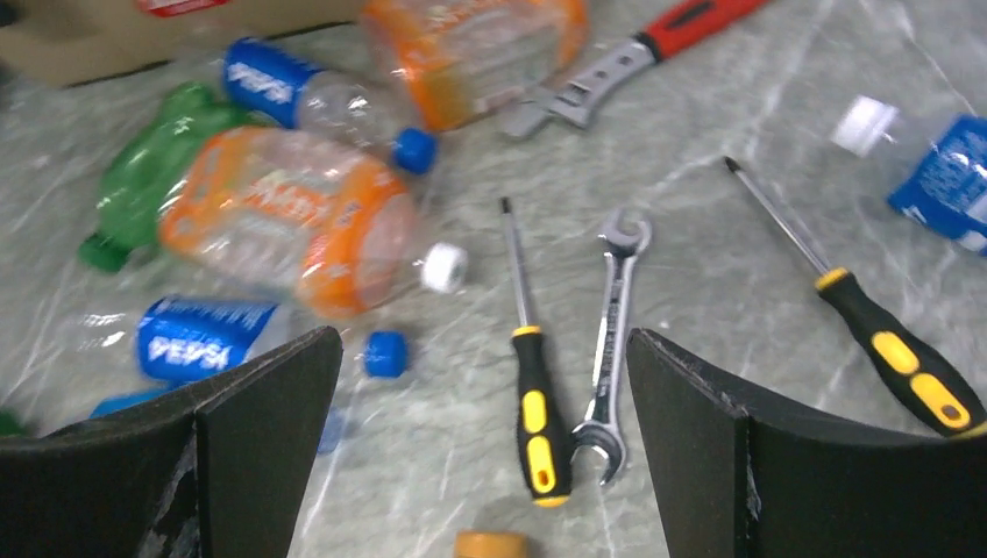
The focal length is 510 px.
the wrench located at 597,430 depth value:
29.9 cm
lateral move to align with the wrench located at 597,430:
right: 6.2 cm
remaining fingertip advance to the yellow-handled screwdriver located at 927,384:
4.2 cm
lateral correction for the yellow-handled screwdriver located at 927,384:
right
